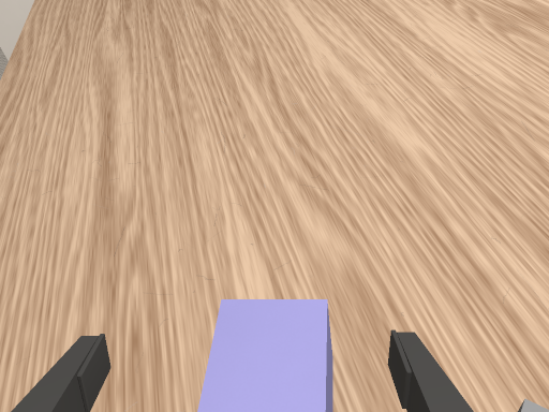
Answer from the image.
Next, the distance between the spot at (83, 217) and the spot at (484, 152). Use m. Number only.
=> 0.289
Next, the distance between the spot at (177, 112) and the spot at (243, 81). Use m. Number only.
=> 0.073
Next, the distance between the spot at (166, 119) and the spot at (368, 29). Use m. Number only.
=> 0.239
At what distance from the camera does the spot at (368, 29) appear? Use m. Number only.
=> 0.489
